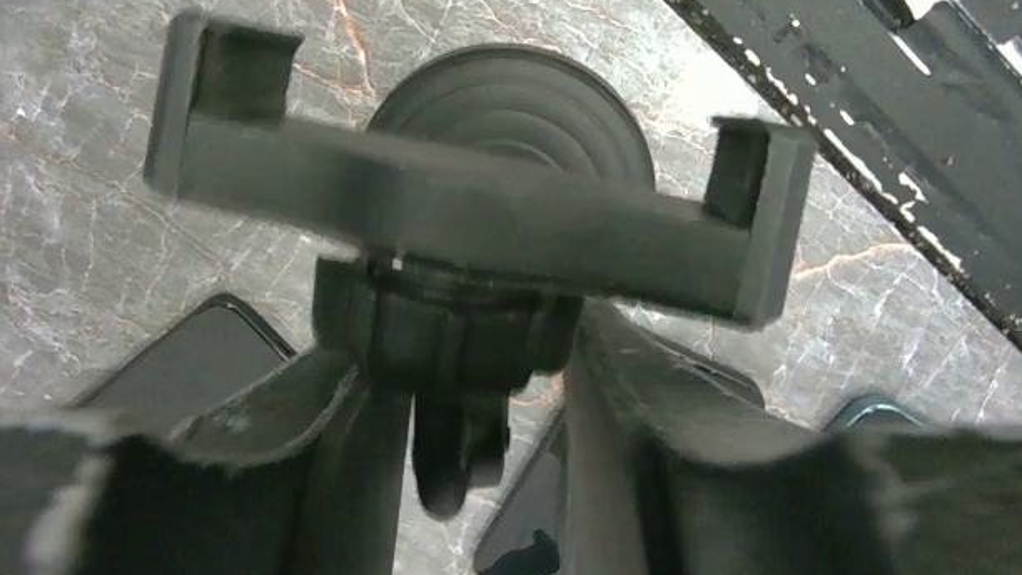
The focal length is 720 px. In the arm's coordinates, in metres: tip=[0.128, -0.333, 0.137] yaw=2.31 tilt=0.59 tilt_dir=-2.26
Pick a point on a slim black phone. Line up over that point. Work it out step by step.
Slim black phone: at (219, 351)
Going straight down, the gripper lands at: (494, 286)
Offset right in the image ≈ -0.130 m
Offset up in the image ≈ -0.087 m
Image right, in the arm's axes = (cos(yaw), sin(yaw)) = (cos(2.31), sin(2.31)) = (-0.674, 0.739)
Image up, in the arm's axes = (-sin(yaw), cos(yaw)) = (-0.739, -0.674)
Move = offset right · image right + offset up · image up = -0.130 · (-0.674, 0.739) + (-0.087) · (-0.739, -0.674) = (0.152, -0.037) m
New position = tip + move = (0.128, -0.333) + (0.152, -0.037) = (0.280, -0.370) m
Length of the move = √(0.152² + (-0.037)²) = 0.156 m
Lined up before moving (within 0.02 m)? 0.156 ≥ 0.02, so no
